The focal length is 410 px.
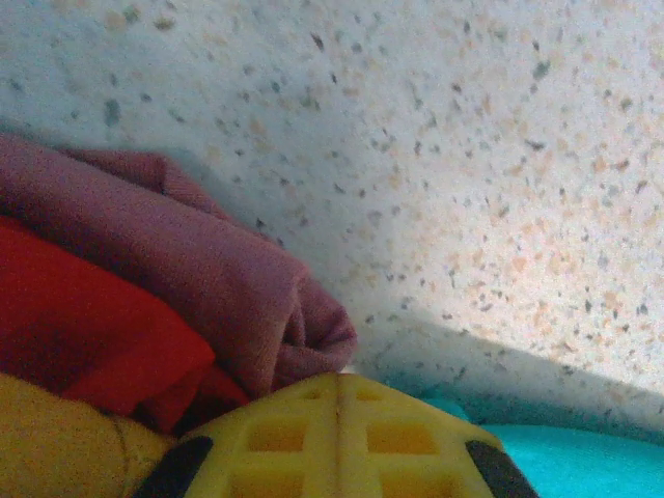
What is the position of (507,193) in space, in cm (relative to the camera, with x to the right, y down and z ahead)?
(4.3, -1.4, 9.9)

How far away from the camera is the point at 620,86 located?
0.094 m

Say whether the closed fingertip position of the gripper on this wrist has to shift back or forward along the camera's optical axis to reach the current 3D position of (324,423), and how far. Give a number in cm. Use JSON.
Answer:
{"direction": "back", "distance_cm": 2.4}

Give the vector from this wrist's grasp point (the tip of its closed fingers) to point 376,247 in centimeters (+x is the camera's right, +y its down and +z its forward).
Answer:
(1.0, -3.4, 0.7)

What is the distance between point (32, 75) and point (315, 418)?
0.088 m

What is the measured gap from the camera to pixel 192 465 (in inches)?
2.26

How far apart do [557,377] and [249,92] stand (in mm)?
113

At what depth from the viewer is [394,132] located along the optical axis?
0.092 meters

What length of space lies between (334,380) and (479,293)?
4.6 centimetres

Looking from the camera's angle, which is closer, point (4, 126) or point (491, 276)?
point (4, 126)

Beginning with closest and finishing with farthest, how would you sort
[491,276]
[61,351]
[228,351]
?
[61,351] < [228,351] < [491,276]

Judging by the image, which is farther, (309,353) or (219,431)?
(309,353)

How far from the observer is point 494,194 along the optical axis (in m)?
0.099

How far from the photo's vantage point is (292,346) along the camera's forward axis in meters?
0.089

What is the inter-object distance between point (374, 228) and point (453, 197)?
21 mm

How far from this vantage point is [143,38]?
8.2 centimetres

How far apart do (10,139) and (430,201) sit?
0.088 meters

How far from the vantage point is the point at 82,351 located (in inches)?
2.44

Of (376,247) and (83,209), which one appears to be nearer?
(83,209)

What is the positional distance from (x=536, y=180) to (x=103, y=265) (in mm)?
99

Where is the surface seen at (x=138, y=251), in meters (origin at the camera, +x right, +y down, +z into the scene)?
(-0.036, 0.001, 0.076)

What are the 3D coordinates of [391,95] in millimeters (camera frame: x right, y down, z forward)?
(13, -34, 90)

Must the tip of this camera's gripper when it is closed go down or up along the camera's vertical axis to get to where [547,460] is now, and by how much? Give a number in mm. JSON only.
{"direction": "down", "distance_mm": 22}

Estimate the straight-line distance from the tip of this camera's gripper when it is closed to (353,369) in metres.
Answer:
0.016

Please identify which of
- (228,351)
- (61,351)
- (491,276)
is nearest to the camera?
(61,351)

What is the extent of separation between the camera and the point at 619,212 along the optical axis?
103 millimetres

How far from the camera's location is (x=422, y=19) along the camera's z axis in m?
0.086
